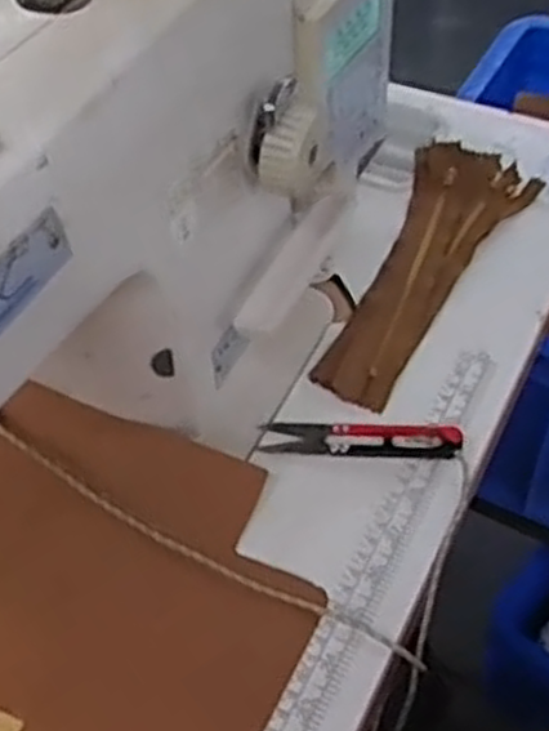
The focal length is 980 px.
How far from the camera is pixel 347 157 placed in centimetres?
55.6

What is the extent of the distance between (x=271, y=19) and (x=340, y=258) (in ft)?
0.54

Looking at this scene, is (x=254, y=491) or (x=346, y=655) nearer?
(x=346, y=655)

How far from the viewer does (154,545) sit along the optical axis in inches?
18.64

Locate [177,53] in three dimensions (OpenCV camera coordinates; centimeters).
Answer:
(-3.9, -12.2, 40.6)

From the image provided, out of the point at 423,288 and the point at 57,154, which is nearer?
the point at 57,154

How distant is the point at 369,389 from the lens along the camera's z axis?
0.54m

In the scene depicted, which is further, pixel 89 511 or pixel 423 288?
pixel 423 288

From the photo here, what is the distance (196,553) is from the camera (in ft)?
1.55

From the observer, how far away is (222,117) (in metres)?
0.44

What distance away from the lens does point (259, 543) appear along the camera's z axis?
0.48 m

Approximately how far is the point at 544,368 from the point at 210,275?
0.28 m

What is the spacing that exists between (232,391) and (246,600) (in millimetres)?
124

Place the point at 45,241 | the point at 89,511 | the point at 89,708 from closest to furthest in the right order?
the point at 45,241
the point at 89,708
the point at 89,511

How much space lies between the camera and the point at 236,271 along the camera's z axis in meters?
0.52

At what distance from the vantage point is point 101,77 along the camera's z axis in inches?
14.52

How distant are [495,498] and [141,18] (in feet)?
1.67

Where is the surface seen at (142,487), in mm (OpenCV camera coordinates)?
(-67, 62, 492)

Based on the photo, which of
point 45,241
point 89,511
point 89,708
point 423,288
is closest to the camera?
point 45,241

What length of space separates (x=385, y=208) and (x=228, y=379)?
164 millimetres

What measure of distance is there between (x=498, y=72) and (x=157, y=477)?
0.49m

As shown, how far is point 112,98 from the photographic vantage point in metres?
0.37

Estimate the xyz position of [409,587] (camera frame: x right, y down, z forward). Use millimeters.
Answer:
(64, 106, 462)
